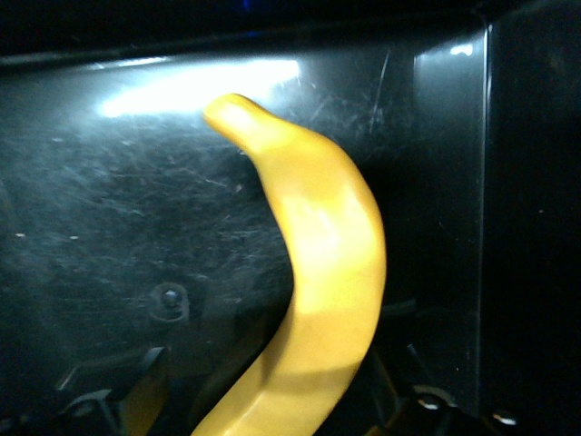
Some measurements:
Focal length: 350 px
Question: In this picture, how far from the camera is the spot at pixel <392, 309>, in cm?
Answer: 17.3 centimetres.

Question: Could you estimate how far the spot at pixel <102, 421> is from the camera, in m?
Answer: 0.099 metres.

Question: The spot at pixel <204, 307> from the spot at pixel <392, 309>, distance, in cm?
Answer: 9.2 centimetres.

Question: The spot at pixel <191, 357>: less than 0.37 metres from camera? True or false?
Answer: True.

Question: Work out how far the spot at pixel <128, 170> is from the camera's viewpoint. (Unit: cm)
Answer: 15.0 centimetres.

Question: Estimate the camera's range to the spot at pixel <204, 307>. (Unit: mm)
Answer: 169 millimetres.

